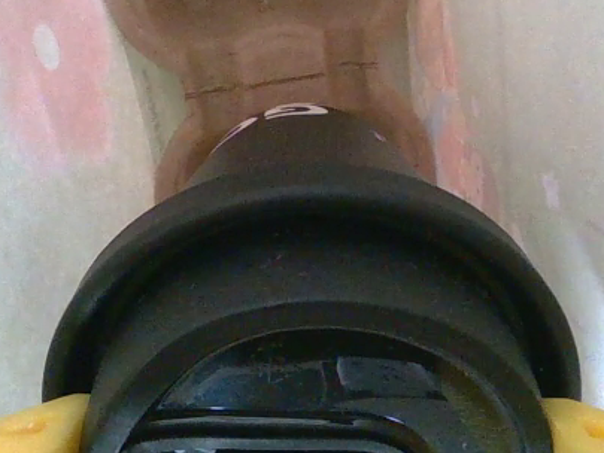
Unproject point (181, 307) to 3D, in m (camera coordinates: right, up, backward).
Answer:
(-0.015, -0.010, -0.075)

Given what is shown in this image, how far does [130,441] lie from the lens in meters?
0.076

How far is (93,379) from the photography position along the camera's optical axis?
9.4cm

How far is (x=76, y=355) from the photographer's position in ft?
0.292

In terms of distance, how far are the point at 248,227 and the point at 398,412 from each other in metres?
0.032

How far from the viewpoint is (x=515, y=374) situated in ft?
0.245

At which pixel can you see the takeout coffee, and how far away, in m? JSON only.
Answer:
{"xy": [312, 274], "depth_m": 0.073}

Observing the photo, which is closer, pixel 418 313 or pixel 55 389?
pixel 418 313

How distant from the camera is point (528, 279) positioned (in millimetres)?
86

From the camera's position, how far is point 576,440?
0.077 metres

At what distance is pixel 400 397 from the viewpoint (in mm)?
77

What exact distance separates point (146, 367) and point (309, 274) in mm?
23

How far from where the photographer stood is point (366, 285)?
7.3 centimetres

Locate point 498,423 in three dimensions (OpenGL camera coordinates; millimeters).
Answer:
(26, -26, -78)
